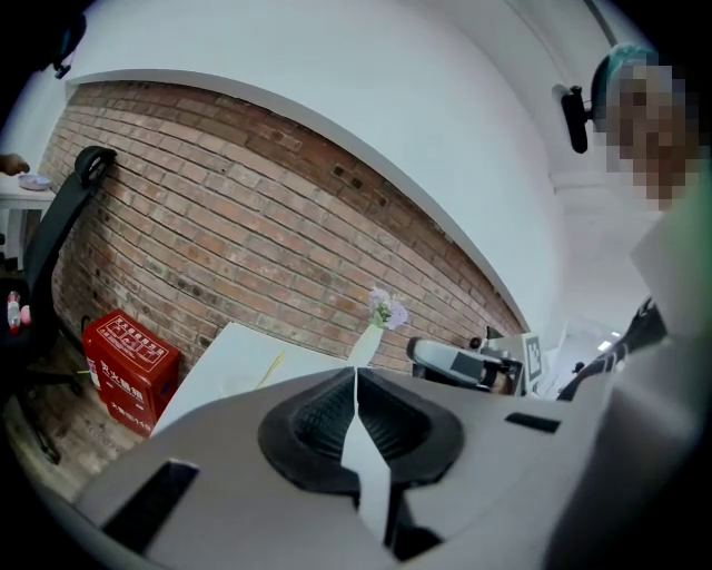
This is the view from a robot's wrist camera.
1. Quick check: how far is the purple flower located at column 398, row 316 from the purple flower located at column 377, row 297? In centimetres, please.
9.2
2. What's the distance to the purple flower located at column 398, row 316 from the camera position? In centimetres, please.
52.1
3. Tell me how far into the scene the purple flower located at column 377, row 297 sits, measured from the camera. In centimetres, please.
52.3
